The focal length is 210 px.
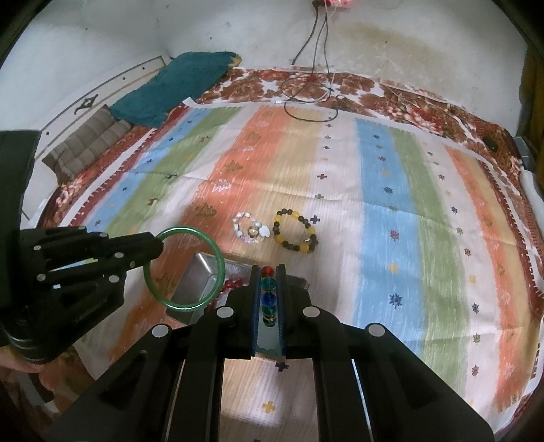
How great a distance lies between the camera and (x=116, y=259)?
0.11m

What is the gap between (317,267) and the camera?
29.2 centimetres

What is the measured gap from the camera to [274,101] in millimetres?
661

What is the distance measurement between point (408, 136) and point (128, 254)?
2.416 feet

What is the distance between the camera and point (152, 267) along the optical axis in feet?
0.95

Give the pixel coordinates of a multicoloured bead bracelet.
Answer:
(267, 290)

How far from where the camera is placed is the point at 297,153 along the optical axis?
46.1cm

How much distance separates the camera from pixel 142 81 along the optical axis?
30.50 inches

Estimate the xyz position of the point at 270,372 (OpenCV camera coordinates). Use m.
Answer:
(-0.001, 0.179, 0.204)

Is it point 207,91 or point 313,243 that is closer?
point 313,243

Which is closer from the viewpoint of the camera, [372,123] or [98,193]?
[98,193]

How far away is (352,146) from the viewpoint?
478 mm

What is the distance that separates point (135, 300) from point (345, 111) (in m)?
0.76

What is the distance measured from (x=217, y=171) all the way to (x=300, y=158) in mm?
185

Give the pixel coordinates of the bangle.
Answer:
(217, 258)

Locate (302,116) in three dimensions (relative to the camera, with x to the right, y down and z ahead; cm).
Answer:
(9.6, -32.4, 57.8)

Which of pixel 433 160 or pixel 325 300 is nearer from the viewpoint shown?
pixel 325 300

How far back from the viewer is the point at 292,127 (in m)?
0.54

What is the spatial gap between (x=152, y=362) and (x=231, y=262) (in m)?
0.19
